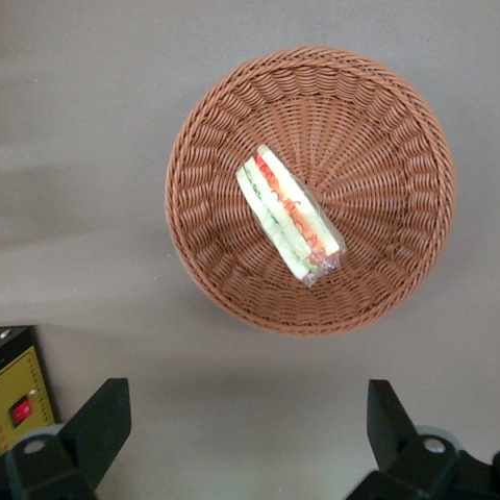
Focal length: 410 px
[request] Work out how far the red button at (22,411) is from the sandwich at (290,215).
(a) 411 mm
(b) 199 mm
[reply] a
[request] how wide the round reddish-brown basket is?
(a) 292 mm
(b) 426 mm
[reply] a
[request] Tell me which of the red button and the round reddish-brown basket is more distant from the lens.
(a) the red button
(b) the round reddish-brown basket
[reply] a
